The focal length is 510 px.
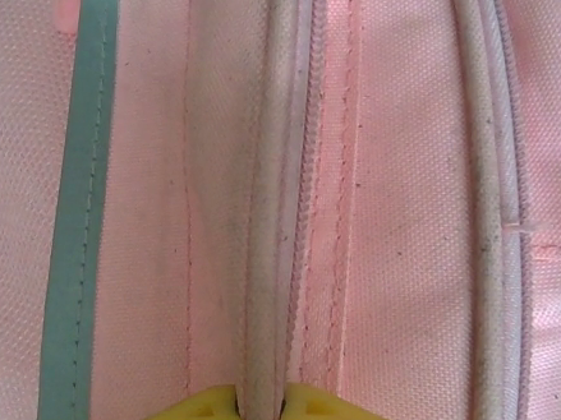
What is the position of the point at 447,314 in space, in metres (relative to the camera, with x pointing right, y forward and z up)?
(0.033, 0.101, -0.021)

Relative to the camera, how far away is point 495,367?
0.099 metres

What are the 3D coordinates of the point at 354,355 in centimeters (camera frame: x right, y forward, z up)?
(1.4, 10.0, -2.9)

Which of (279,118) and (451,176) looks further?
(451,176)

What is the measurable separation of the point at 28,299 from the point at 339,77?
0.285 feet

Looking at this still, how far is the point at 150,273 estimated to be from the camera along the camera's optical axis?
10.9 cm

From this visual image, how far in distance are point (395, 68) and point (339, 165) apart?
2.7cm

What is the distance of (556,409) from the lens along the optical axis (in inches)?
4.39

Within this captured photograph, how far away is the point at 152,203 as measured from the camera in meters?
0.112

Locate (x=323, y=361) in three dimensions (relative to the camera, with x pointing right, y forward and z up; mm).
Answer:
(8, 99, -30)

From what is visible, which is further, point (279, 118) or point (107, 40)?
point (107, 40)

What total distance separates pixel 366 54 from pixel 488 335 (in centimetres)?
6.5

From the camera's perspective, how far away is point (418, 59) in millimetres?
116

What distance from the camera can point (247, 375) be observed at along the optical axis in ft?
0.269

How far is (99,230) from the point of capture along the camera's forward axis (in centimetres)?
11.0

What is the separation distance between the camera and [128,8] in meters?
0.117

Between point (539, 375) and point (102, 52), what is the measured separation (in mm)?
121

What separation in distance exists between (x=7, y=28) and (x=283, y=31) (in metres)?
0.075

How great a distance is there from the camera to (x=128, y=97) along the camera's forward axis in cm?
11.5

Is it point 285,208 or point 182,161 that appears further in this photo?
point 182,161

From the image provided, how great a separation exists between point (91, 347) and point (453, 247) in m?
0.079
